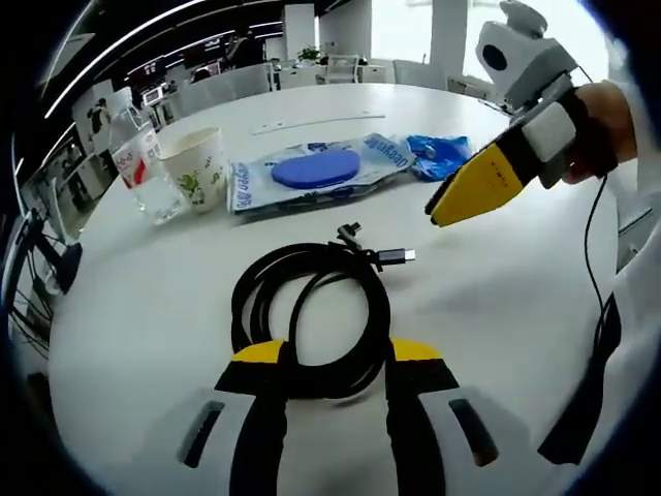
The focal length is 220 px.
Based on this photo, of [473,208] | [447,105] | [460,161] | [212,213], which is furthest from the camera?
[447,105]

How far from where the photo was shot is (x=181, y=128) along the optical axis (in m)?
0.525

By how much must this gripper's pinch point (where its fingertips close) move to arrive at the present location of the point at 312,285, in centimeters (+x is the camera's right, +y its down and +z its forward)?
(-1.5, -2.2, 2.8)

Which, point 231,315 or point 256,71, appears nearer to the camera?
point 231,315

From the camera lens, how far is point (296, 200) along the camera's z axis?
203mm

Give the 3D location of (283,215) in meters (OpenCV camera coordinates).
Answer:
(-0.052, -0.029, 0.206)

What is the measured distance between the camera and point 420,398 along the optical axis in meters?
0.061

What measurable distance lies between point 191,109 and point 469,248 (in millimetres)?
1169

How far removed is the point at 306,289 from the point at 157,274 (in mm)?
156

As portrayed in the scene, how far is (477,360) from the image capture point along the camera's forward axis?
0.370 feet

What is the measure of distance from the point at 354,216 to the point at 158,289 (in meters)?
0.202

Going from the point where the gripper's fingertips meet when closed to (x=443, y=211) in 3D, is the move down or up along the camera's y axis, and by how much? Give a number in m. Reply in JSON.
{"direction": "up", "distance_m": 0.069}

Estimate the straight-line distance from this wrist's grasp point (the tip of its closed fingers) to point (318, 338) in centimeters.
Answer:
1.4

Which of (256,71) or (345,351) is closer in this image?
(345,351)

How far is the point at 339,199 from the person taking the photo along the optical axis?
219 millimetres

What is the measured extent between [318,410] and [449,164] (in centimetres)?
32.0

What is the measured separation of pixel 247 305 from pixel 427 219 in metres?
0.177

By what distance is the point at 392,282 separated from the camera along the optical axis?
15.7cm

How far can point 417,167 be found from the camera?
0.792ft

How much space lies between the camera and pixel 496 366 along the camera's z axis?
107mm

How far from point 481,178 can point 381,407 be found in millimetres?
137

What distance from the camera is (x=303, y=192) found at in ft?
0.666

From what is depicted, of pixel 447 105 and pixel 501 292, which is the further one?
pixel 447 105

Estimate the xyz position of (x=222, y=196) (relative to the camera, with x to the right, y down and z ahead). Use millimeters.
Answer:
(-128, -55, 217)

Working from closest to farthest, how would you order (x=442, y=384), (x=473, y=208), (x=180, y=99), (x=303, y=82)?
1. (x=442, y=384)
2. (x=473, y=208)
3. (x=180, y=99)
4. (x=303, y=82)

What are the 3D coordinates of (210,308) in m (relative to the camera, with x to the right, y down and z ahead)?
(-0.097, 0.048, 0.142)

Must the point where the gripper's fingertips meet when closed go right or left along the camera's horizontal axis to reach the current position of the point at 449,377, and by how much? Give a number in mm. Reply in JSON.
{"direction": "right", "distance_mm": 50}
